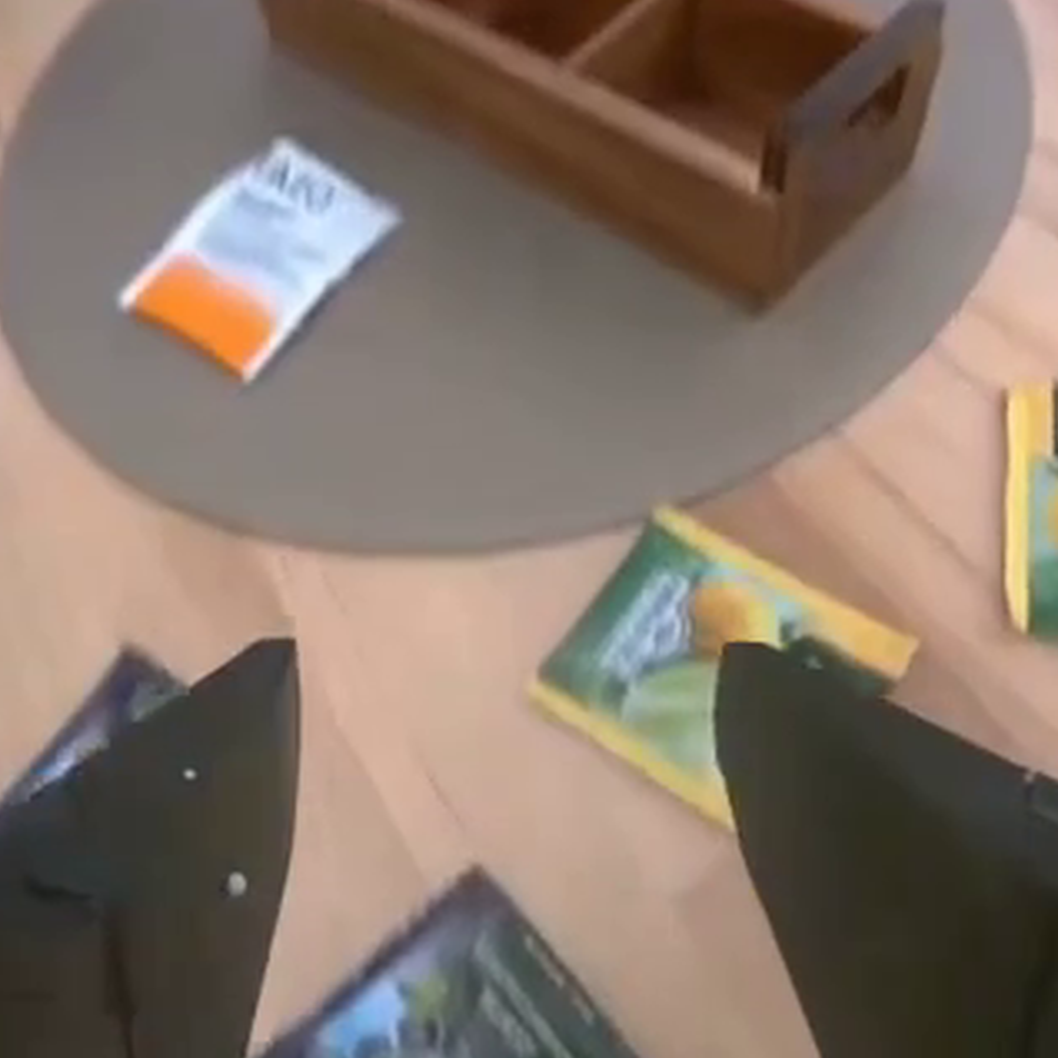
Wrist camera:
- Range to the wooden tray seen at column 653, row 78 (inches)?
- 14.0in
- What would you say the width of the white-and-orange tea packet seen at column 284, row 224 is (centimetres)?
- 8.3cm
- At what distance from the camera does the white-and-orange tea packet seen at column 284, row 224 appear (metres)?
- 0.381m
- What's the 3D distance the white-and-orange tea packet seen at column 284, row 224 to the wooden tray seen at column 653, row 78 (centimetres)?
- 13.4cm
